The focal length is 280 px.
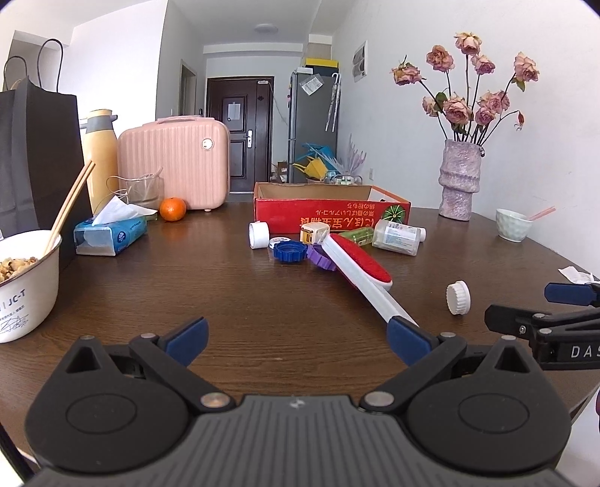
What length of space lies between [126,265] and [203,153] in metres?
0.363

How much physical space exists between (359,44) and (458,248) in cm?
249.5

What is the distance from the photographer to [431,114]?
0.737 metres

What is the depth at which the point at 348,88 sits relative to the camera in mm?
2546

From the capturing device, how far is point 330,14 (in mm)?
2413

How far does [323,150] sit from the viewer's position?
9.057ft

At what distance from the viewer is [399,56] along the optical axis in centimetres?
141.3

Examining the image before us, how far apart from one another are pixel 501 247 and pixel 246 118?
15.611ft

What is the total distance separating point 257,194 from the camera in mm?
574

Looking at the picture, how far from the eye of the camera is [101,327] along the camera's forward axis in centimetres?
24.6

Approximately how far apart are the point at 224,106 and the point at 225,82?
1.534ft

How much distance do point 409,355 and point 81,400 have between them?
0.405 ft

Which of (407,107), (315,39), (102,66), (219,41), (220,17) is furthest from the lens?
(219,41)

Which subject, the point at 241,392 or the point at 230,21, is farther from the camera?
the point at 230,21

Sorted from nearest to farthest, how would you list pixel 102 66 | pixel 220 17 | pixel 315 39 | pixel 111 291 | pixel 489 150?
pixel 111 291
pixel 489 150
pixel 102 66
pixel 220 17
pixel 315 39

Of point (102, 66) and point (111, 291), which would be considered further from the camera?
point (102, 66)

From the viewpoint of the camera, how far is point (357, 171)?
242.8 cm

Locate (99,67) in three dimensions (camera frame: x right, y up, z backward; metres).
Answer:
(-2.199, 2.029, -2.011)

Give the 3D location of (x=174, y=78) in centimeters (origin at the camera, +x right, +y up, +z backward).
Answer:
(-151.4, 209.7, -272.6)

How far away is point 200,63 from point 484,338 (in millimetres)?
4974

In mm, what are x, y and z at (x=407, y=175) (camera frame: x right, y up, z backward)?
(638, 434, -1515)

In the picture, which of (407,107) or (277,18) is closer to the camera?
(407,107)

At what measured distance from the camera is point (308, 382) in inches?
8.29
